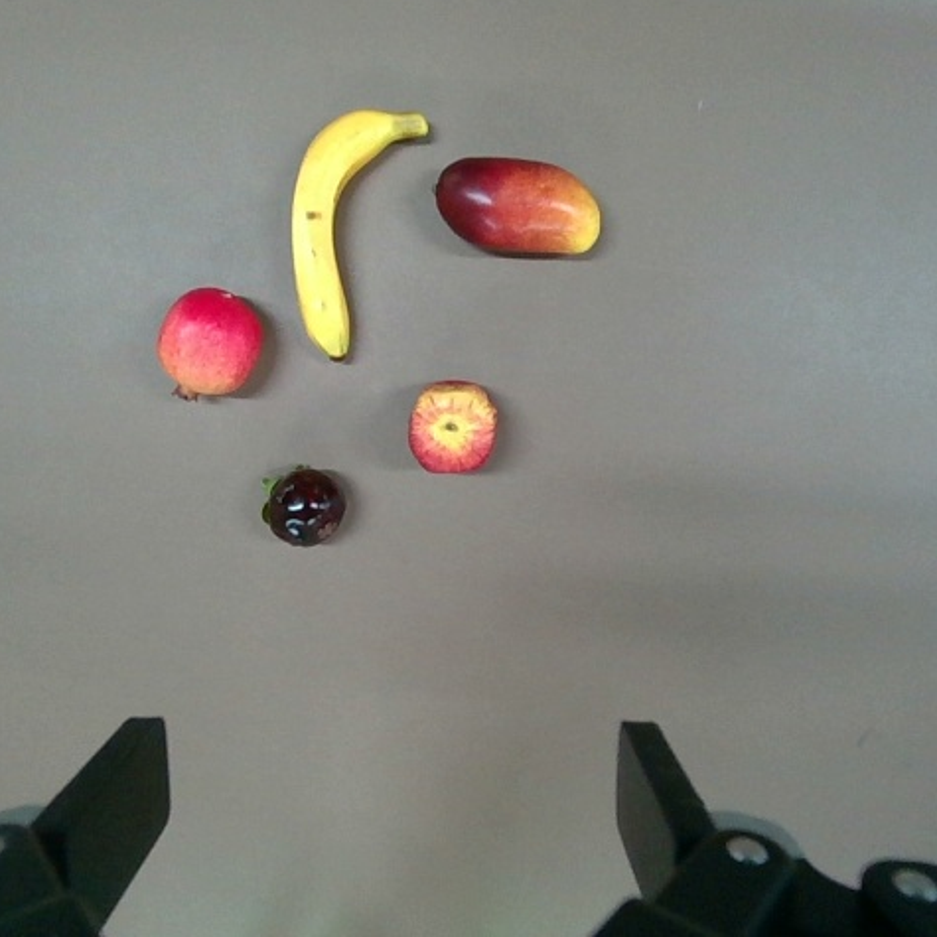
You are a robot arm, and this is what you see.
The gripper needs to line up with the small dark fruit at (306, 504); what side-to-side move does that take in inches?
left: 3.6

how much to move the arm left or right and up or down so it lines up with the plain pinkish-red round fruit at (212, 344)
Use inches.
left: 6.1, up: 4.7

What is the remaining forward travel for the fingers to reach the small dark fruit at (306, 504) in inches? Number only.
16.5

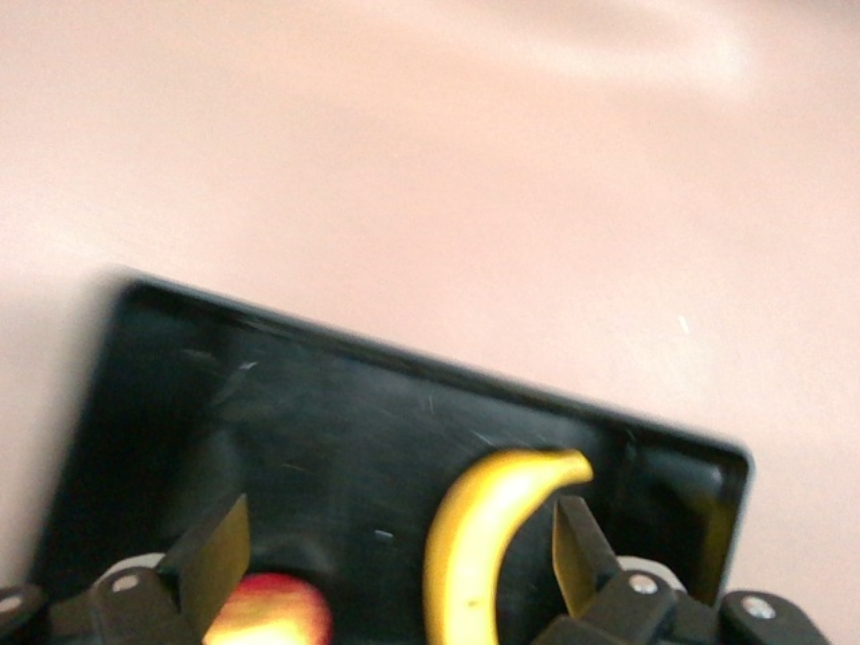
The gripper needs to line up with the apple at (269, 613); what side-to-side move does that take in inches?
left: 3.0

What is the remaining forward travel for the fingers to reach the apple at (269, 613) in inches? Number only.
3.8

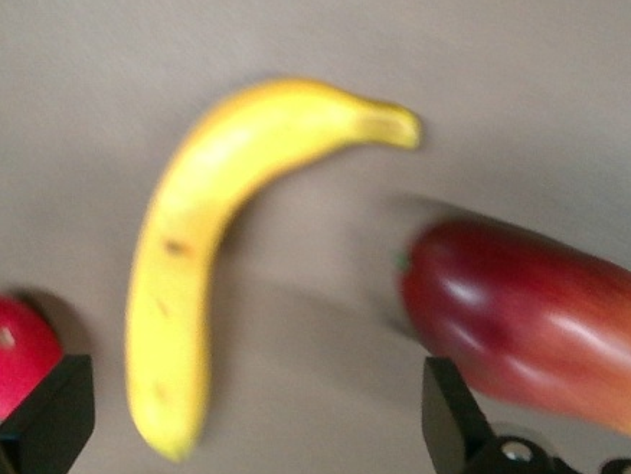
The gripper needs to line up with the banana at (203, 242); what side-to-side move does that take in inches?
left: 1.1

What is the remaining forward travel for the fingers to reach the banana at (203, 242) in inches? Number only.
2.8

